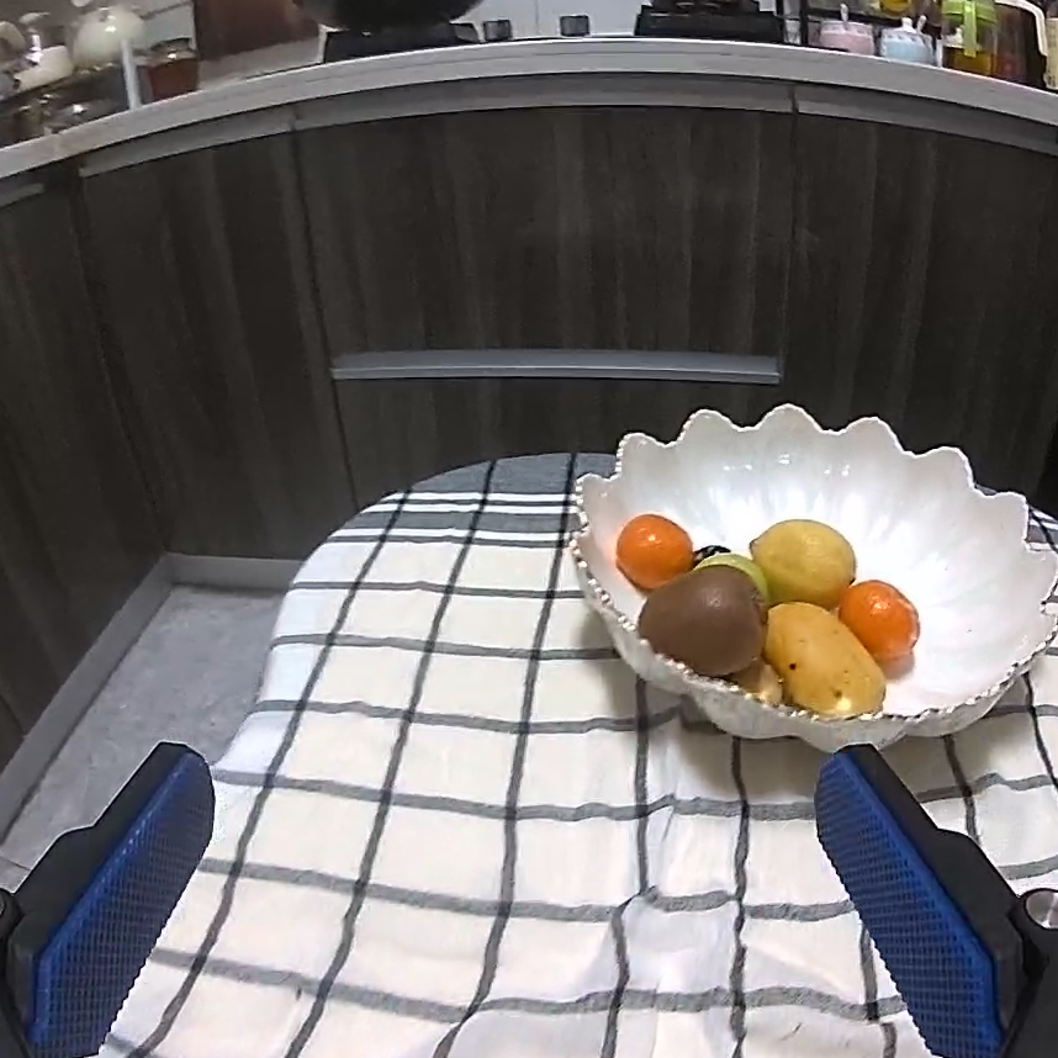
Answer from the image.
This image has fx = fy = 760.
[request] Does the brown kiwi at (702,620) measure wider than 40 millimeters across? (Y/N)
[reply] Y.
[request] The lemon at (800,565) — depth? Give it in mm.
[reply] I'd say 397 millimeters.
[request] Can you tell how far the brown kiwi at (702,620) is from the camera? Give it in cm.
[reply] Its depth is about 33.5 centimeters.
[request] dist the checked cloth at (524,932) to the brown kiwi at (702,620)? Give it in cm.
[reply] Roughly 15.8 centimeters in a straight line.
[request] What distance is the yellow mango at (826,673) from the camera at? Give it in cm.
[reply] 35.0 centimeters, roughly.
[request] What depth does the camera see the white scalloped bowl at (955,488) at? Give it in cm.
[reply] 44.1 centimeters.
